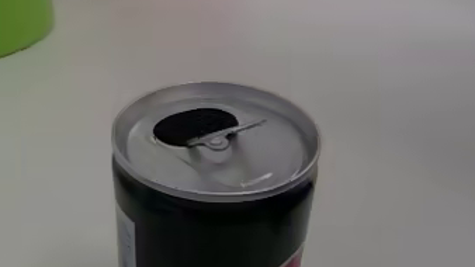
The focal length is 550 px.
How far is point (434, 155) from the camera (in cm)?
30.3
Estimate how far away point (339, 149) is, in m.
0.310
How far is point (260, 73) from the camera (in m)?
0.393
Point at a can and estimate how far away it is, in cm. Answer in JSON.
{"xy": [214, 210], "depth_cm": 12.2}
